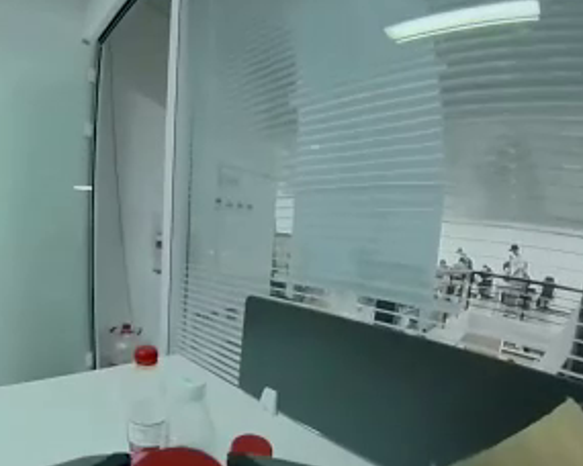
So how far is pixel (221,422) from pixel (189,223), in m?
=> Approximately 0.619 m.
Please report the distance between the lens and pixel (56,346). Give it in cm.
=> It's about 126.5 cm away.
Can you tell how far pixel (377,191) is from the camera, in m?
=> Depth: 0.625 m.
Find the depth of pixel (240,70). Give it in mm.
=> It's 833 mm away.
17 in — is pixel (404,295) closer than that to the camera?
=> nope
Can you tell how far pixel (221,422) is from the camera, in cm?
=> About 54.2 cm.
